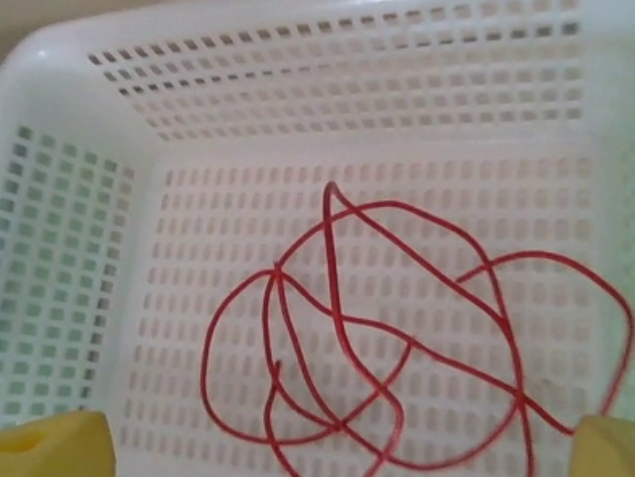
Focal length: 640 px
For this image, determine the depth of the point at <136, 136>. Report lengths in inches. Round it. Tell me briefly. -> I'd estimate 16 inches.
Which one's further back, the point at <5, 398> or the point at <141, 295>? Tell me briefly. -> The point at <141, 295> is the farther one.
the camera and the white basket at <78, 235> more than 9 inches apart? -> yep
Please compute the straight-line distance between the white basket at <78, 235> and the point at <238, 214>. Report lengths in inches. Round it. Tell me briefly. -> Straight line: 4 inches.
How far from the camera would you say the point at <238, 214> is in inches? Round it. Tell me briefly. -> Depth: 15 inches.
